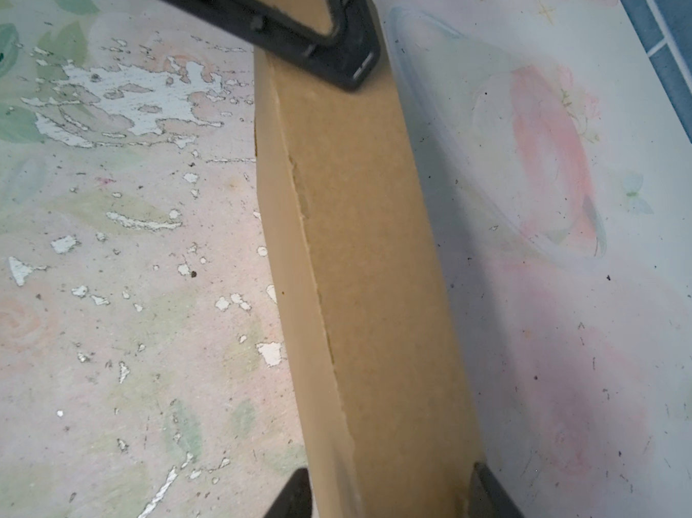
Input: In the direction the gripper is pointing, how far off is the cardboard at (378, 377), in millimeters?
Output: 12 millimeters
